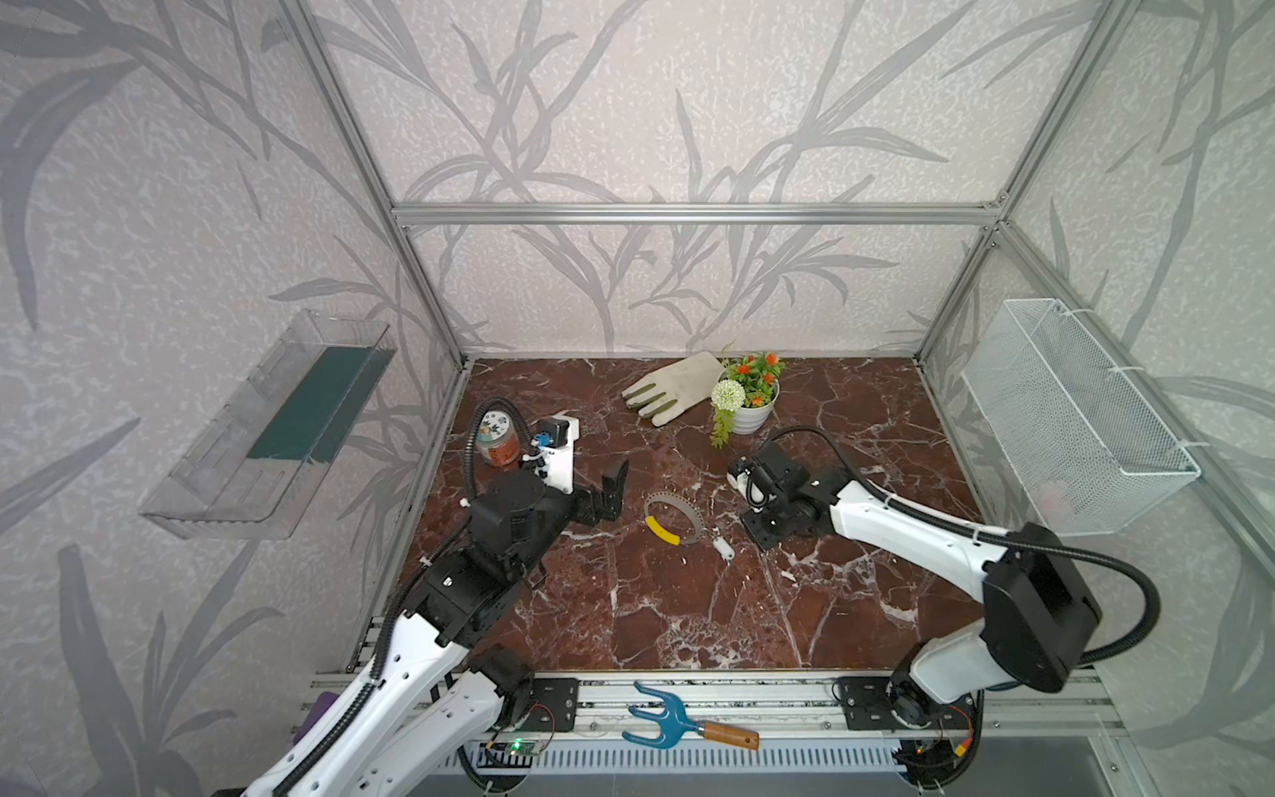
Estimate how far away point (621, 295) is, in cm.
115.7
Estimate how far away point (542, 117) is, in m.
0.86
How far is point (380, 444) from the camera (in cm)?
97.0
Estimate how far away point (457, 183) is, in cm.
94.0
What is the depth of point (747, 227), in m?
1.02
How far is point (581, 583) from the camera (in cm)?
87.7
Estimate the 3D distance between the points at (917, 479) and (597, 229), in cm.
84.7
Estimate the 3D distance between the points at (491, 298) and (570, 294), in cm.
18.4
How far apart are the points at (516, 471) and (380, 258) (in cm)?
71.0
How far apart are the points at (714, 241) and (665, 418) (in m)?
0.40
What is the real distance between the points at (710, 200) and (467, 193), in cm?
47.8
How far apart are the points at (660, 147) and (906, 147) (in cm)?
45.3
